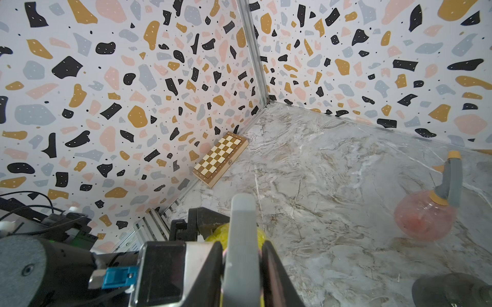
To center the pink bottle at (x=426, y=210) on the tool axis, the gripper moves 0.37 meters to the right and 0.16 meters down.
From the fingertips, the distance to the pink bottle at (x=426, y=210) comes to 0.45 meters.
